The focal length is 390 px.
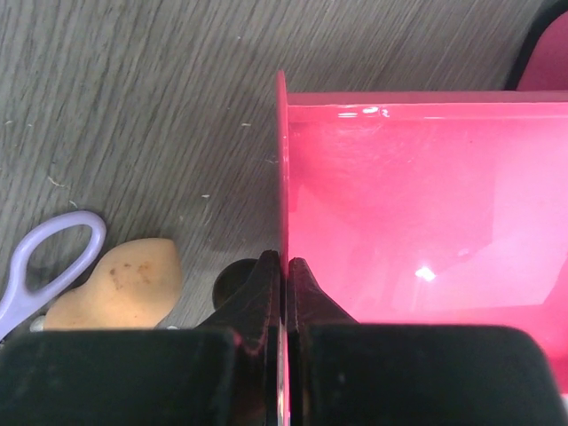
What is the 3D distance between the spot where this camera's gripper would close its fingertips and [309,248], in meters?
0.024

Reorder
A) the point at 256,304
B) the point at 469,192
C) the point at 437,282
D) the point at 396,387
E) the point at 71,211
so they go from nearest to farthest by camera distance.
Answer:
the point at 396,387, the point at 256,304, the point at 71,211, the point at 469,192, the point at 437,282

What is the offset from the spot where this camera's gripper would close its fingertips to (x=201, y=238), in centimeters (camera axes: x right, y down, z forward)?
(-3.8, -0.8, 2.8)

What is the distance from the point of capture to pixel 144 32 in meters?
0.119

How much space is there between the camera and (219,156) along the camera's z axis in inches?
6.21

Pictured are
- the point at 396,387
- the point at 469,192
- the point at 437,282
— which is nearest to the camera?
the point at 396,387

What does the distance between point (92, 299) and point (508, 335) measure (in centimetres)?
13.8

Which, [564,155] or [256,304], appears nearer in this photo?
[256,304]

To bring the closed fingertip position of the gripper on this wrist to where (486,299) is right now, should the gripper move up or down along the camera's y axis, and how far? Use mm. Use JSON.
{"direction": "down", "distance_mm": 26}

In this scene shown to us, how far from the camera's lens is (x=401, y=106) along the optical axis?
0.409ft

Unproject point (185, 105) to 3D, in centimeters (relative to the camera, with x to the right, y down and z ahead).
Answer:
(-3.5, -3.9, 13.8)

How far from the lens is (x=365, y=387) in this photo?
0.100ft

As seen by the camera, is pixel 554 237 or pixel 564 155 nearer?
pixel 564 155

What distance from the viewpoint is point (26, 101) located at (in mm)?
113

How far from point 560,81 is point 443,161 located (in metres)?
0.111

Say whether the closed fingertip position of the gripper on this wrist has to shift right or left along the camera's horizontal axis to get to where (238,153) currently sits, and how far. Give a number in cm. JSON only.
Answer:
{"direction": "left", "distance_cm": 1.9}

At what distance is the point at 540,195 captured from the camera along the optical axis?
164 mm

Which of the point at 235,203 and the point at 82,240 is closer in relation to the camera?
the point at 82,240

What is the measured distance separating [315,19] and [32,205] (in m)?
0.121

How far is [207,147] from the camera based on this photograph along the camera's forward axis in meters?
0.152

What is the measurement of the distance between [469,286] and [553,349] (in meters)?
0.081

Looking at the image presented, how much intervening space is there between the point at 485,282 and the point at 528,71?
129 mm

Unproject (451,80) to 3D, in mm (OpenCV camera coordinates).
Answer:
(91, -72, 207)

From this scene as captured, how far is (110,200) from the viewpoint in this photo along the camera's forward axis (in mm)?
144

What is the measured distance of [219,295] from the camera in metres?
0.164

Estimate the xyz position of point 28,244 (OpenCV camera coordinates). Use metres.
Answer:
(-0.085, 0.011, 0.129)

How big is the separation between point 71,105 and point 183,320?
0.123 m
